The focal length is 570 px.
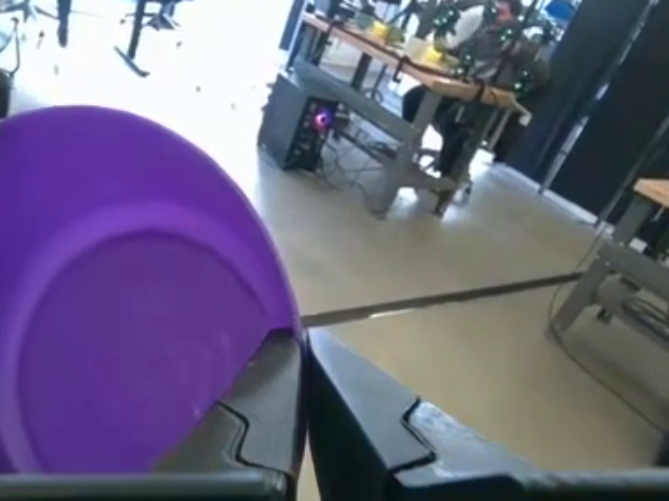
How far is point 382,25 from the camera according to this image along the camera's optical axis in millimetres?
3496

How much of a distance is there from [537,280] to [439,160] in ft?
3.119

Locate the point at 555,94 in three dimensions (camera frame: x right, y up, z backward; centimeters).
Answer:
(175.0, 125.5, -489.3)

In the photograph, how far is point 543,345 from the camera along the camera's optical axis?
2842mm

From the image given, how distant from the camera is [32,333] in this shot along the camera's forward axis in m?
0.157

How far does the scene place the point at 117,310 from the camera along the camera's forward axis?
0.162 meters

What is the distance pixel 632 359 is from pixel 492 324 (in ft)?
2.504

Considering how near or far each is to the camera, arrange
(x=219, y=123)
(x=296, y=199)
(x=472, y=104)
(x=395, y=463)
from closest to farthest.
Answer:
(x=395, y=463) → (x=296, y=199) → (x=472, y=104) → (x=219, y=123)

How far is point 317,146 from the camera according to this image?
11.861 feet

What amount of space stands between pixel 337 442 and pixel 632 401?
296.2 cm

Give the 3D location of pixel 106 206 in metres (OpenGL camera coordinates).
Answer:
(-0.064, 0.012, -0.156)

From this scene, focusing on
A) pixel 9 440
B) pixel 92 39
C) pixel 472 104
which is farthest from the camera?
pixel 92 39

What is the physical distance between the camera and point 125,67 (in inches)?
165.41

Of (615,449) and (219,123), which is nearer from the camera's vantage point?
(615,449)

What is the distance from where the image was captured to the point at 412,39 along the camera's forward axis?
131.80 inches

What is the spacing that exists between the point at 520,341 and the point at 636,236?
67.2 centimetres

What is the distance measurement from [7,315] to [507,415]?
2309mm

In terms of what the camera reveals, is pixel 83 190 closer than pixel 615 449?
Yes

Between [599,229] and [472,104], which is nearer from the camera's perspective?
[472,104]

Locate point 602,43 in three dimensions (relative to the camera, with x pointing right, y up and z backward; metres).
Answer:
(1.998, 1.561, -4.632)

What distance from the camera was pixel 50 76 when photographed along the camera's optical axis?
353.5 cm

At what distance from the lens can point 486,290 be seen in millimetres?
3158

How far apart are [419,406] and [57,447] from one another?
127 millimetres
